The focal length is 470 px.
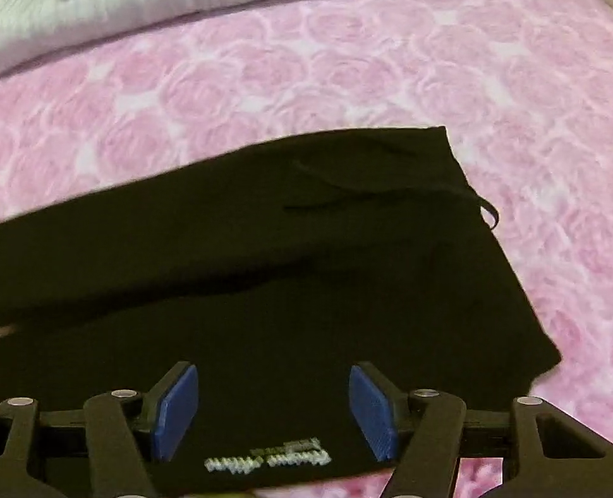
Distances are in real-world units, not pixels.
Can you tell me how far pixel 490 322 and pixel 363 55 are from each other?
0.462m

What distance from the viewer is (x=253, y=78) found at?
0.688 meters

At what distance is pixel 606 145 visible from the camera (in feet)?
1.843

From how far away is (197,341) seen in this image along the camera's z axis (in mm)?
450

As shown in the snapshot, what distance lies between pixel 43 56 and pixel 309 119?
0.623 metres

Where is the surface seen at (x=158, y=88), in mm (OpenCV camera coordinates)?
(-234, -260, 705)

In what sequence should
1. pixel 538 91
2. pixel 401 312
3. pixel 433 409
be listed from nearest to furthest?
pixel 433 409
pixel 401 312
pixel 538 91

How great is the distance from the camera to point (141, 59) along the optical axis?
0.754 metres

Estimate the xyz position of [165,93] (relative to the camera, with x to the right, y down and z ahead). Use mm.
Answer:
(-219, -247, 696)

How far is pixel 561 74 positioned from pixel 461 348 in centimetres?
50.7

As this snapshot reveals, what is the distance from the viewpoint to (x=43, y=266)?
0.514 m

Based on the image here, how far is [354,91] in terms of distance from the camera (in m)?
0.652

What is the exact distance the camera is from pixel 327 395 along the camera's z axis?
411mm

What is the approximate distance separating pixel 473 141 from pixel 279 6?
44.9cm

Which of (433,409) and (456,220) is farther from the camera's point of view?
(456,220)

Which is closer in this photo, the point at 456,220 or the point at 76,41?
the point at 456,220

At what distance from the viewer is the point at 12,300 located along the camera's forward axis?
0.496 metres

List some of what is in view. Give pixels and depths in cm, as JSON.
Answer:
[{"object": "small white label", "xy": [266, 459], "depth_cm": 38.7}, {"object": "thin drawstring", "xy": [488, 213], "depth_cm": 52.8}]
